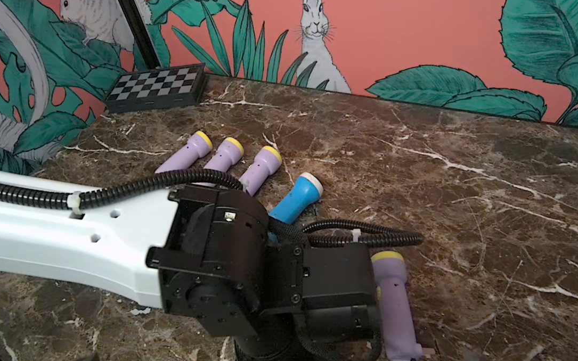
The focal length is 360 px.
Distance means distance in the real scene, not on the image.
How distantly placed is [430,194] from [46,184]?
53.1 centimetres

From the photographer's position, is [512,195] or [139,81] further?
[139,81]

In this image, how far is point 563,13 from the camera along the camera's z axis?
0.58 m

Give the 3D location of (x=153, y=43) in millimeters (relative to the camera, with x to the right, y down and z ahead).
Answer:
(-398, -373, 1022)

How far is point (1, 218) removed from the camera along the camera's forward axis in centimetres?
21.3

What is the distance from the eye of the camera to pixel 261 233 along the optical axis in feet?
0.83

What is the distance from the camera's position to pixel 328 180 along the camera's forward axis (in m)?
0.64

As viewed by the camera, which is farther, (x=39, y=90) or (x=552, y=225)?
(x=39, y=90)

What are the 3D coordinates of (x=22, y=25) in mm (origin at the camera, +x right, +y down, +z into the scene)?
(-575, -312, 742)

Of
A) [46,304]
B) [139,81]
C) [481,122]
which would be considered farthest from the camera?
[139,81]

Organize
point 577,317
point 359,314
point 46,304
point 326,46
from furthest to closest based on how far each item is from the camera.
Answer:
point 326,46 → point 46,304 → point 577,317 → point 359,314

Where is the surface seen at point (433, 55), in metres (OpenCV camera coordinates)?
(0.286, -0.232, 0.713)

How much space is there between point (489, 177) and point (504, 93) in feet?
0.67

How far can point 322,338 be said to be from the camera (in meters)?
0.27

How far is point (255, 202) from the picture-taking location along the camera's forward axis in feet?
0.86

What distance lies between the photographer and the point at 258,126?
2.548 feet

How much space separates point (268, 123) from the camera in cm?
77.5

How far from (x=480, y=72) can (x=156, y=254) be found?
697mm

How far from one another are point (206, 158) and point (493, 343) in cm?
54.9

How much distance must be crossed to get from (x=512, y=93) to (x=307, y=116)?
1.303ft

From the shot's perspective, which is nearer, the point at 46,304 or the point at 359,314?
the point at 359,314

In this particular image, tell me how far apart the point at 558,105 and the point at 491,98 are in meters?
0.11

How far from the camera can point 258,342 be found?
27.5cm
